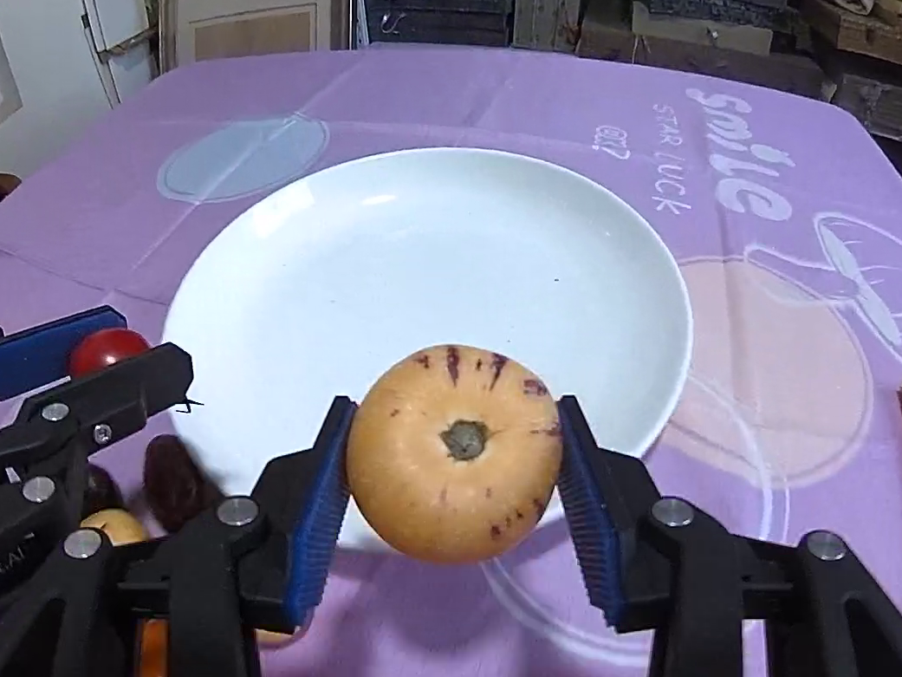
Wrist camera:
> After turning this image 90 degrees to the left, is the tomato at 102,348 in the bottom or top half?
bottom
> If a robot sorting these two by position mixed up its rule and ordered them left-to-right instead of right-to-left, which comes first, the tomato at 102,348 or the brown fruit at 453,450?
the tomato
